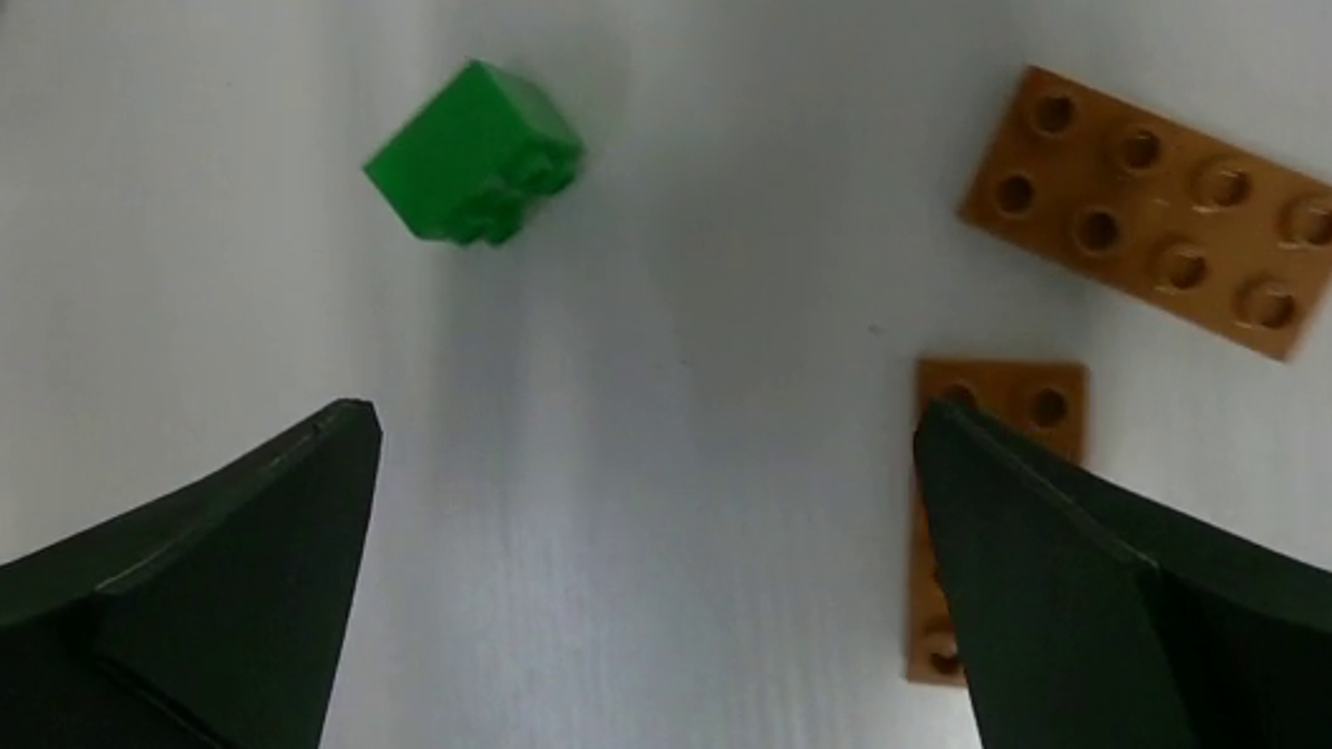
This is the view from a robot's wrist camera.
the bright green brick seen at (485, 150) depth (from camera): 18.3 cm
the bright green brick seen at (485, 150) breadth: 3.8 cm
